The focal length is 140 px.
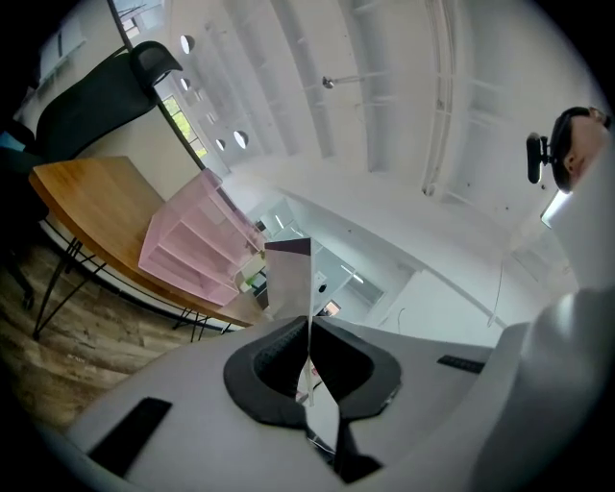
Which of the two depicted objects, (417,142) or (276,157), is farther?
(276,157)

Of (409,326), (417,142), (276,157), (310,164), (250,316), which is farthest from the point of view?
(276,157)

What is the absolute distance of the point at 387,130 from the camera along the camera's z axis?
192.5 centimetres

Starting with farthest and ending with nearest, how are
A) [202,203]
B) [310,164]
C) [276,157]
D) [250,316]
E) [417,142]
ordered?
[276,157] > [310,164] > [417,142] > [250,316] > [202,203]

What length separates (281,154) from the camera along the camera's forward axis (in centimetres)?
439.4

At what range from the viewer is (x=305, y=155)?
3910 mm

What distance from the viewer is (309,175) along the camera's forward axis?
317.2cm

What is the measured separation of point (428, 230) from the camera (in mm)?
1602

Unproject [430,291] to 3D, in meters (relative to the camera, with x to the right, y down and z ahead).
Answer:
(1.334, 0.509, 1.270)

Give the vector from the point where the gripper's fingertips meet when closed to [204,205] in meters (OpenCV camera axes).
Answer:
(-0.238, -0.142, 0.164)

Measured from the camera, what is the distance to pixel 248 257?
0.444m

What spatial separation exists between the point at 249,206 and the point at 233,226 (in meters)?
3.430

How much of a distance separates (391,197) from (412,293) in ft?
4.974

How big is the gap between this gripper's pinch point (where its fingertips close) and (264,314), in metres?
0.779

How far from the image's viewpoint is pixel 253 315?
622mm

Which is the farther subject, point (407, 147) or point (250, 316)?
point (407, 147)

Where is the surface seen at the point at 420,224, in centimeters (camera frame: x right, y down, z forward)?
(151.6, -28.3, 168.0)

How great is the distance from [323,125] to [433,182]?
265.9 cm

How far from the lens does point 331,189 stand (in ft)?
8.600

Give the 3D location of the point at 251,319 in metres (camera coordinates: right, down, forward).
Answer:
(-0.250, 0.326, 0.570)

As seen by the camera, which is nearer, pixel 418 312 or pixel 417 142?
pixel 418 312

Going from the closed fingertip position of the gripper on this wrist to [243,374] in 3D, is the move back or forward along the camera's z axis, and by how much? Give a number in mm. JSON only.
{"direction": "back", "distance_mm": 64}

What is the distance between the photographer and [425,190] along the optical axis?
1.895 meters

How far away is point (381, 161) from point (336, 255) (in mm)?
2614

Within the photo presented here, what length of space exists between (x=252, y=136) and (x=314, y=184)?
3850mm

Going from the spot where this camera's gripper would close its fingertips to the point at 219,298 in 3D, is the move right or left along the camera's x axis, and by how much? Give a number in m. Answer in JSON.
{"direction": "left", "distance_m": 0.310}

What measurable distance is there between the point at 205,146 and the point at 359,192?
6.292 m
